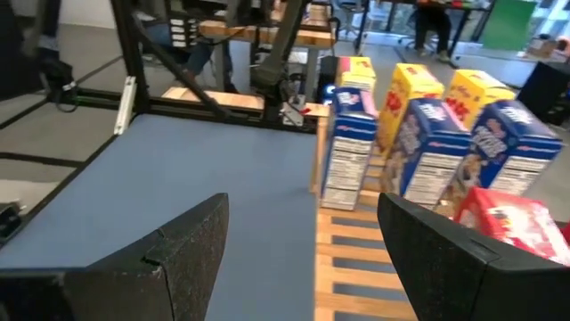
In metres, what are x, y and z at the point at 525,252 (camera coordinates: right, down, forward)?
(0.053, 0.021, 0.063)

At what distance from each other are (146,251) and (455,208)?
38.0 cm

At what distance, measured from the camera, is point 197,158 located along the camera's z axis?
2.188 feet

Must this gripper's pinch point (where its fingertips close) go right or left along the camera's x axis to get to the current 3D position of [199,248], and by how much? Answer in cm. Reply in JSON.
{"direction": "left", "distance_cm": 3.2}

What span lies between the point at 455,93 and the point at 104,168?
2.200ft

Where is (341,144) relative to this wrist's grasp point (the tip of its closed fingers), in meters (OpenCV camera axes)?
(0.048, -0.032, 0.176)

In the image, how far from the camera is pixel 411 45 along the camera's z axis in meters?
4.351

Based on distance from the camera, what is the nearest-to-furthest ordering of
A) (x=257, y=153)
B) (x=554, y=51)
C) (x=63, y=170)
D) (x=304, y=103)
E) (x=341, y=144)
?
(x=341, y=144) → (x=257, y=153) → (x=304, y=103) → (x=63, y=170) → (x=554, y=51)

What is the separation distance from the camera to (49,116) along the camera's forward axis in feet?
7.602

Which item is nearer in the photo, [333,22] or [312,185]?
[312,185]

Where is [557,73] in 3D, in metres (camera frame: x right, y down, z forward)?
(2.633, -0.802, 2.722)

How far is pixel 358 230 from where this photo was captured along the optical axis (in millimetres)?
319

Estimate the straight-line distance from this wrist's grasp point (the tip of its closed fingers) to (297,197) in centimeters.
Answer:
48.6

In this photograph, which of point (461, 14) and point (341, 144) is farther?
point (461, 14)

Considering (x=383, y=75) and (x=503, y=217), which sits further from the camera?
(x=383, y=75)

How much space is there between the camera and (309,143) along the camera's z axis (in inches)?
29.66

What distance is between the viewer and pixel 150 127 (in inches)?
29.86

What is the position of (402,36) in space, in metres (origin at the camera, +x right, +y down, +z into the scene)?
(1.842, -1.862, 4.383)

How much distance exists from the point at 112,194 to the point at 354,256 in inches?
18.95

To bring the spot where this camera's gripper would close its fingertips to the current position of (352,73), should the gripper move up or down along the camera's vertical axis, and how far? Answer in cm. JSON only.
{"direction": "up", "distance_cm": 12.5}

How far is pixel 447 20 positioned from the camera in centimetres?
391.1

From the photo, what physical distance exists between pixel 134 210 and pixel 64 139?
2.056 metres

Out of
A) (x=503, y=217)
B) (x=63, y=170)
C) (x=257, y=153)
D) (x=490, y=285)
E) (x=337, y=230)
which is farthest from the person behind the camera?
(x=63, y=170)

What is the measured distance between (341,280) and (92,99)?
34.54 inches

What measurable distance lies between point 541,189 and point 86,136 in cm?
336.9

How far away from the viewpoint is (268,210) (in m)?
0.557

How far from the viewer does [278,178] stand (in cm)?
63.2
